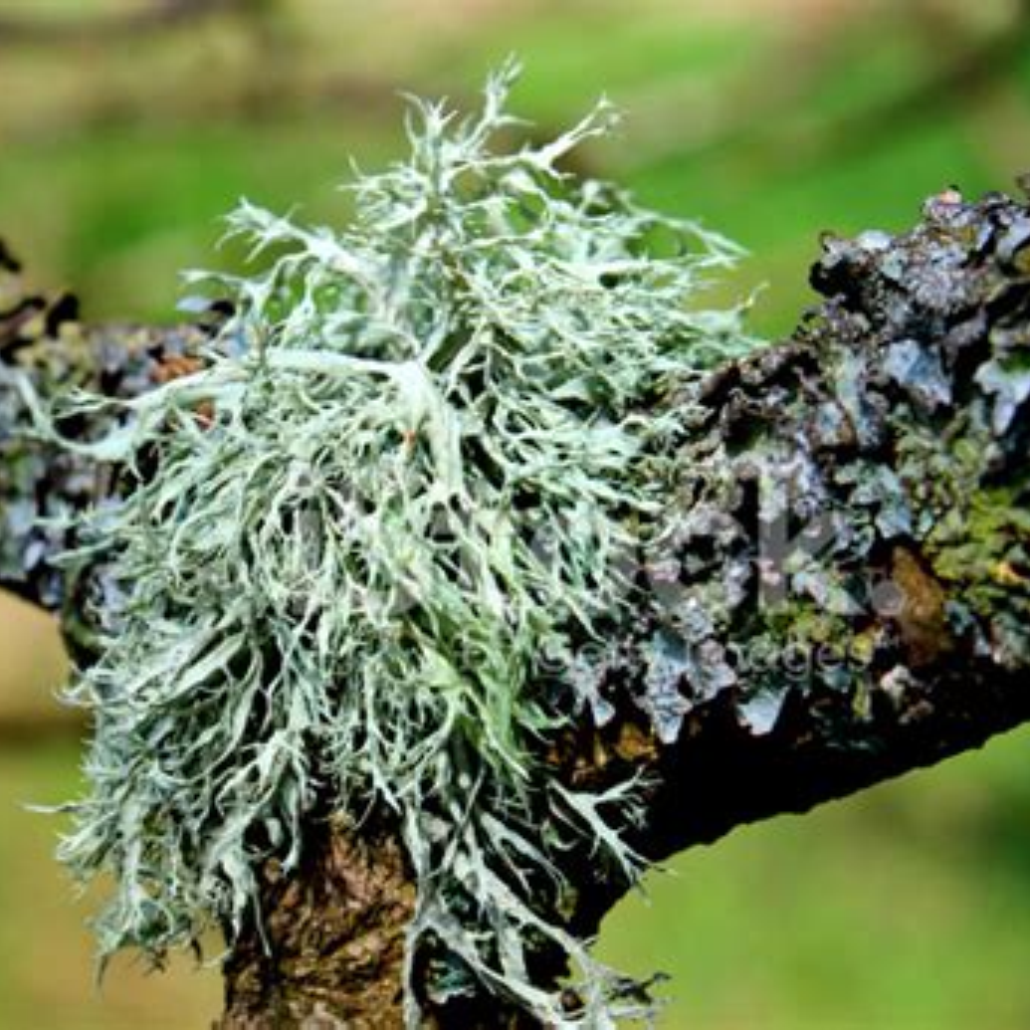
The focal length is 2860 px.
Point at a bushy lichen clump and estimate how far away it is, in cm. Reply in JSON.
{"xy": [386, 547], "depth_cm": 21.6}
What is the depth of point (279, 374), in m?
0.23
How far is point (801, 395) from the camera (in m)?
0.21
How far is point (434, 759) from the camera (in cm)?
21.8
